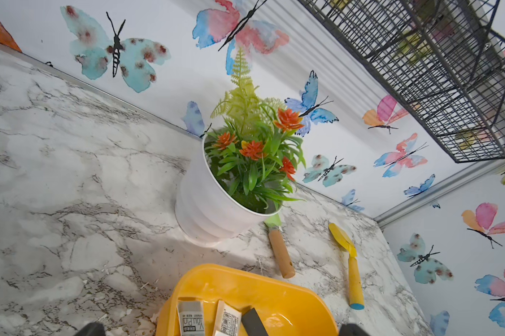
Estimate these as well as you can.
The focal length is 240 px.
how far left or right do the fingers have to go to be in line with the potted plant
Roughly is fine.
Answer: Right: 20 mm.
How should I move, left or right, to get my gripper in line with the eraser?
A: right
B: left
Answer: A
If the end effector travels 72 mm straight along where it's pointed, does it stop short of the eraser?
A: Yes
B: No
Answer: A
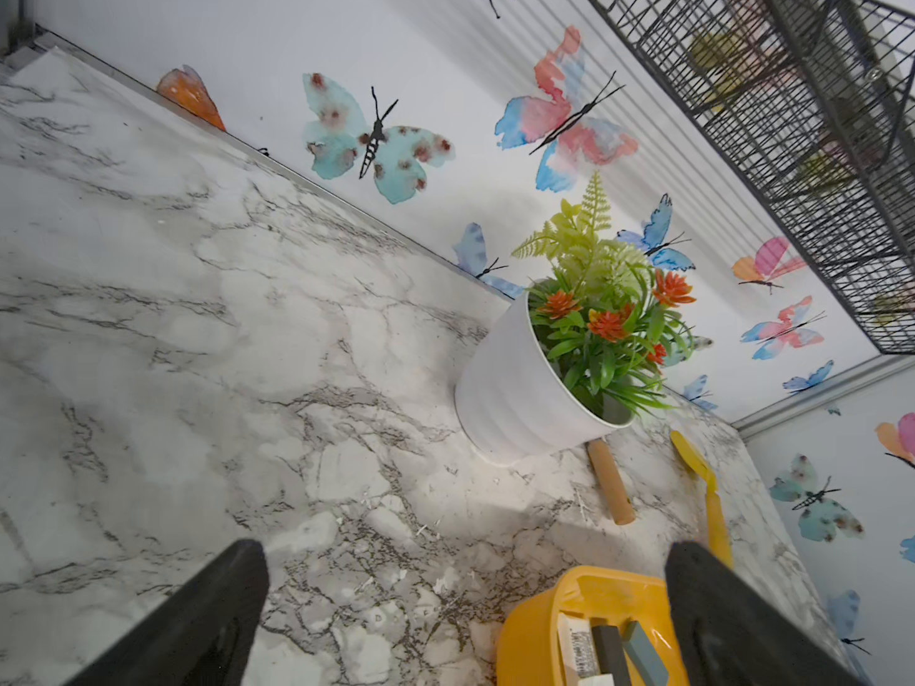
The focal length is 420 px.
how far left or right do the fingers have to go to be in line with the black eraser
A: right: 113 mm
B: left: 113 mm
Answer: A
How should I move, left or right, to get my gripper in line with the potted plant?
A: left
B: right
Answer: B
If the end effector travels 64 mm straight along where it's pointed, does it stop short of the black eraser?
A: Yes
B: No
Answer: A
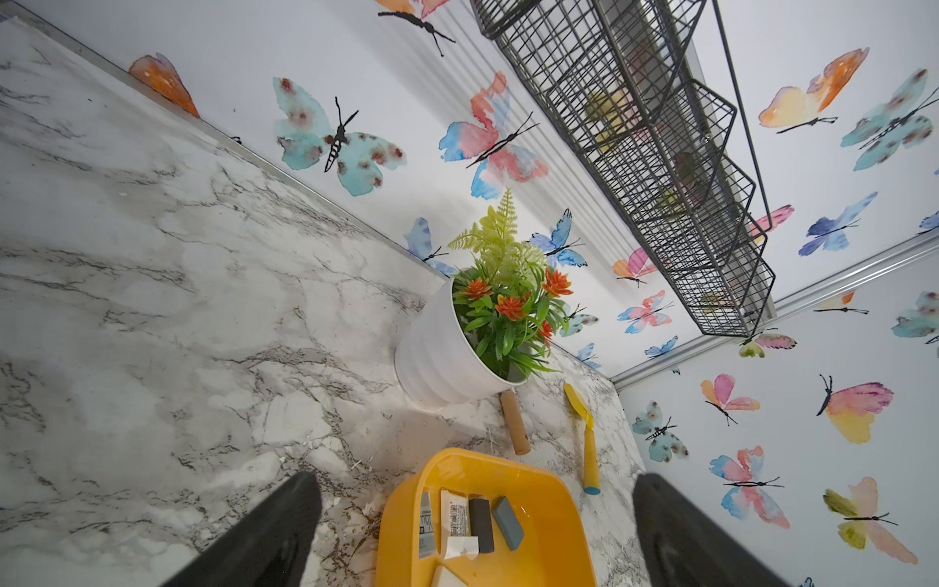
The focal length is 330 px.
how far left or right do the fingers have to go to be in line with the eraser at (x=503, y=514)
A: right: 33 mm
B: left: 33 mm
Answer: A
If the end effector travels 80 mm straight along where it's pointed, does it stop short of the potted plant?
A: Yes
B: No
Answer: A
